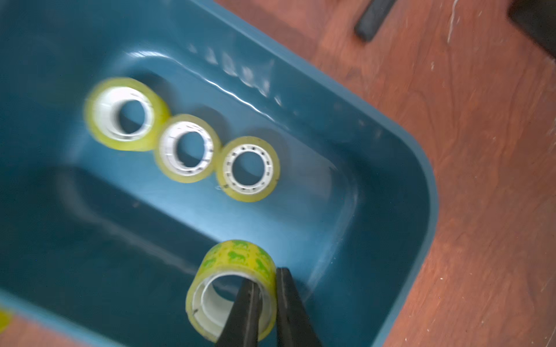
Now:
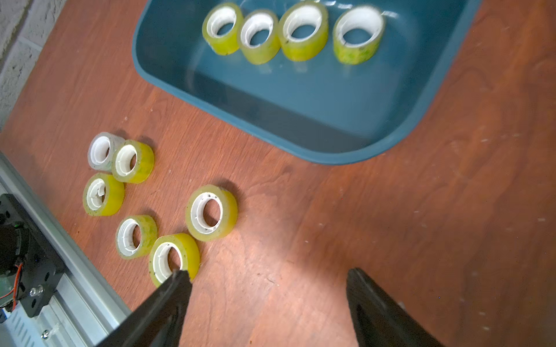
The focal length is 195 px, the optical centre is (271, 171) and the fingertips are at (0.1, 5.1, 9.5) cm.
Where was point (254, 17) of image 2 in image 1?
[183, 124]
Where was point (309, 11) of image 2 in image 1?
[260, 156]
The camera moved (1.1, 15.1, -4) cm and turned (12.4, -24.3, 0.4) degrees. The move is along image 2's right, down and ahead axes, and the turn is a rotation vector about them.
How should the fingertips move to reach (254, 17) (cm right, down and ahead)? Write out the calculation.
Same point in image 1: (183, 124)
Lens distortion: small
With the camera's turn undone = (183, 124) rotated by (-12.4, 24.3, -0.4) degrees = (272, 170)
Shift in y = 170 - 17 = 153 px
Pixels from centre = 170 - 171 = -1 px
Depth = (focal length × move down - pixels from centre × move ahead) / shift = (195 × 15.1 - (-1) × (-4)) / 153 = (2944.5 - 4) / 153 = 2940.5 / 153 = 19.2 cm
Right of the camera ≈ -1.7 cm
Down from the camera ≈ -14.2 cm
From the fingertips = (right, down, depth) - fingertips = (-1.7, -14.2, 19.2) - (0.1, 5.1, 9.5) = (-1.8, -19.3, 9.7) cm
Is that point where the fingertips would close? no
